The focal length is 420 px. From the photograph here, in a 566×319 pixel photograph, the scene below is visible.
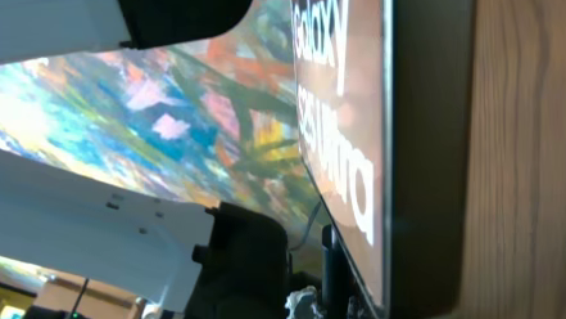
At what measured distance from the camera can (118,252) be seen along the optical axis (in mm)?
271

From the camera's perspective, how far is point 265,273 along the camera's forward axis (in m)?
0.304

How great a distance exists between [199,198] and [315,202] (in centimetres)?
49.2

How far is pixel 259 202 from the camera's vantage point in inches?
60.17

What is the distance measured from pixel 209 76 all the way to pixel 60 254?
83.3cm

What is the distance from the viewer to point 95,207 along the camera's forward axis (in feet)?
0.918

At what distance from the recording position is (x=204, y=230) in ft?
0.991

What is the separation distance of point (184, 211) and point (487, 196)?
0.225 m

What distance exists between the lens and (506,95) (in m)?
0.330

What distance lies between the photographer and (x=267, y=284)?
0.301 m

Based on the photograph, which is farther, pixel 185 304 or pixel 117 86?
pixel 117 86

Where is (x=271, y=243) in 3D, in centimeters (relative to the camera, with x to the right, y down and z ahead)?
(-0.8, 6.4, 31.8)

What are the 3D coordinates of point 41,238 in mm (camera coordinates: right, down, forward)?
(-143, 47, 262)

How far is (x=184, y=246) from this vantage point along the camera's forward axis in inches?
11.31

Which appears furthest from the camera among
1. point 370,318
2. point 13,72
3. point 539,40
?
point 13,72

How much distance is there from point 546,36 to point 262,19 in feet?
2.061

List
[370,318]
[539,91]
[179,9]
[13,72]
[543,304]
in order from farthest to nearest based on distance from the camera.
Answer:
[13,72] → [539,91] → [543,304] → [179,9] → [370,318]

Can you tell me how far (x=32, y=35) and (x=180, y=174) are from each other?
53.70 inches

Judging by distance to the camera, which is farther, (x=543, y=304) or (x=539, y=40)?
(x=539, y=40)

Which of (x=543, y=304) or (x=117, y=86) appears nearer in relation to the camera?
(x=543, y=304)

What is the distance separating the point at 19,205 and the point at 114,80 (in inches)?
39.25

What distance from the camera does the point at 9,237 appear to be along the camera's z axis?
25.8 cm

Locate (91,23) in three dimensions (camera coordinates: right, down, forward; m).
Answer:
(-0.085, -0.060, 0.195)
